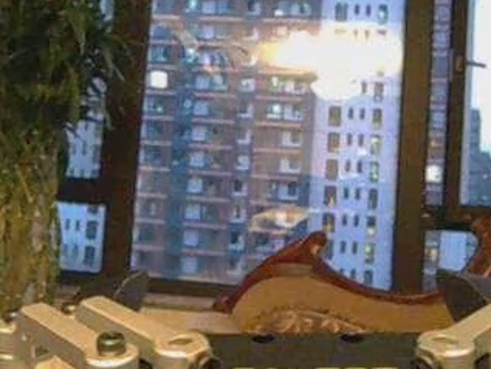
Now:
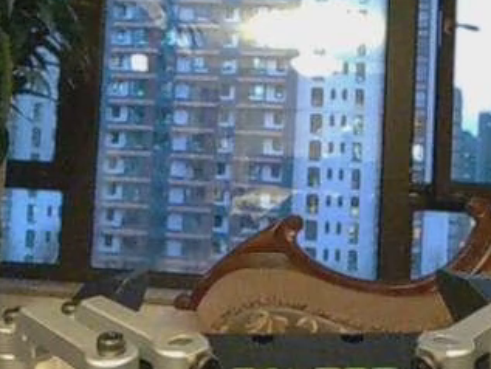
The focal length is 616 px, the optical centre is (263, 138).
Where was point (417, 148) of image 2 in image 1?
[433, 169]
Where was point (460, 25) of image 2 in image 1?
[470, 63]
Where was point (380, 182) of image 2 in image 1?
[395, 202]
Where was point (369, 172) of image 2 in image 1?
[385, 192]
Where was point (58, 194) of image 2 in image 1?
[101, 208]
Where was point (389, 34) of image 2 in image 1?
[404, 67]
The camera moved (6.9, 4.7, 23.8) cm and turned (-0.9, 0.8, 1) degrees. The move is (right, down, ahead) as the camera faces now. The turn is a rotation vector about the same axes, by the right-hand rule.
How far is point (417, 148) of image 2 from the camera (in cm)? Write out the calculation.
In image 1: (433, 169)
Lens distortion: small
With the camera's turn undone = (433, 169) rotated by (0.9, -0.8, -1) degrees = (424, 156)
Shift in y = 156 − 148 = 8 px, too small to triangulate
Depth ≈ 235.7 cm
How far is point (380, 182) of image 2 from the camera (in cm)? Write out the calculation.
In image 1: (395, 202)
Lens distortion: small
With the camera's turn undone = (395, 202) rotated by (0.9, -0.8, -1) degrees = (387, 190)
Shift in y = 190 − 182 = 8 px, too small to triangulate
Depth ≈ 236.4 cm
